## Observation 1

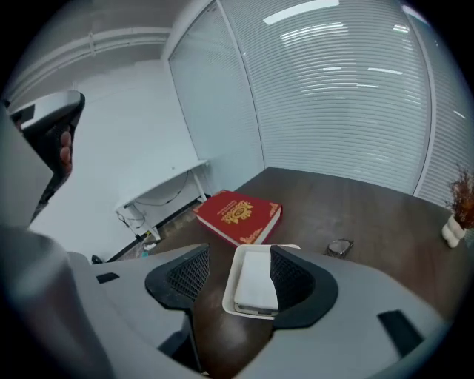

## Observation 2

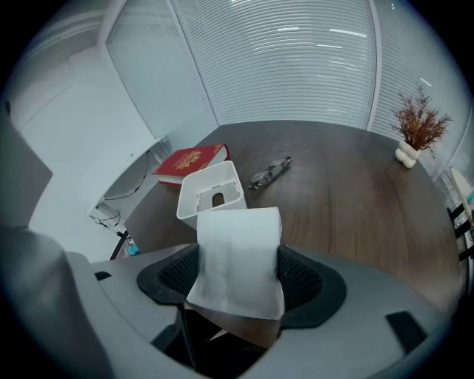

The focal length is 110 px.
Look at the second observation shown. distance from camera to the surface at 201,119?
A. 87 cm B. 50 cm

A

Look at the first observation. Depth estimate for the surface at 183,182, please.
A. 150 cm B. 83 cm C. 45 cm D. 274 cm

A

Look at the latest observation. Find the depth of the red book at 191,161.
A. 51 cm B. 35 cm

B

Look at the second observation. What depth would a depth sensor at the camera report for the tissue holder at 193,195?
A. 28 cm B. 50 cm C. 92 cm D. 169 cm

A

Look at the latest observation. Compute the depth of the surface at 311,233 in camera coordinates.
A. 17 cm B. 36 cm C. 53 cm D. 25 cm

A

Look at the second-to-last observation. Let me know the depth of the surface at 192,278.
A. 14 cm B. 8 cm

B

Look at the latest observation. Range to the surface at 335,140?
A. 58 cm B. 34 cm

B

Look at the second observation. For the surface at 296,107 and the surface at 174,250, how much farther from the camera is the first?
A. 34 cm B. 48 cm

B

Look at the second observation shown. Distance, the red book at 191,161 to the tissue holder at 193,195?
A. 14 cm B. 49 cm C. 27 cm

A

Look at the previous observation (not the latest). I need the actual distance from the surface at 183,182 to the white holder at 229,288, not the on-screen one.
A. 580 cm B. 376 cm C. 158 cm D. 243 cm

C

